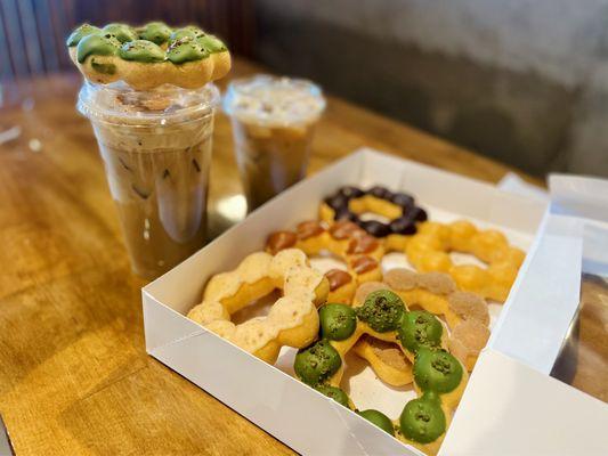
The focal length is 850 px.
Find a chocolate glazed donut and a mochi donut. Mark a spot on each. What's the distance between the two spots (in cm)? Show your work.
Chocolate glazed donut: at (377, 225), depth ~ 70.1 cm
Mochi donut: at (148, 55), depth ~ 53.5 cm
Offset across the image ~ 19.1 cm
Depth offset = 70.1 - 53.5 = 16.6 cm
Straight-line distance = sqrt(offset across the image**2 + depth offset**2) = sqrt(19.1**2 + 16.6**2) = 25.3 cm
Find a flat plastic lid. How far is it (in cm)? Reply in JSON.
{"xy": [145, 104], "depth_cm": 56.5}
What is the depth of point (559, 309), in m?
0.54
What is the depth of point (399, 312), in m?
0.56
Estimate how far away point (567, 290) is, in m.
0.55
